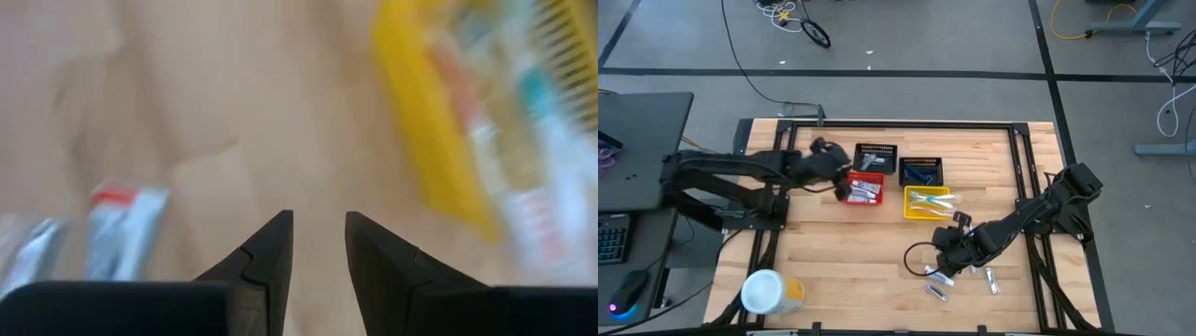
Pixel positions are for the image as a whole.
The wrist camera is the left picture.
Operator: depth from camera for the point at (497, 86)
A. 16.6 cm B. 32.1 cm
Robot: A
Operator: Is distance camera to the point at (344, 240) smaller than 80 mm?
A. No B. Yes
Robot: A
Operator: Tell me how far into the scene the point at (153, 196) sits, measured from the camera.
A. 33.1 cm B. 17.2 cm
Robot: B
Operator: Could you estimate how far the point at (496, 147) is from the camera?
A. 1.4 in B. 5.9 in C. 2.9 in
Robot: B
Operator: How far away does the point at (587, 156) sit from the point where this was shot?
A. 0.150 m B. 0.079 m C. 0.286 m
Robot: A
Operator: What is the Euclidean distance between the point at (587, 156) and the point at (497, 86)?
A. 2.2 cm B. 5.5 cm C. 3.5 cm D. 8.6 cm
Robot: B
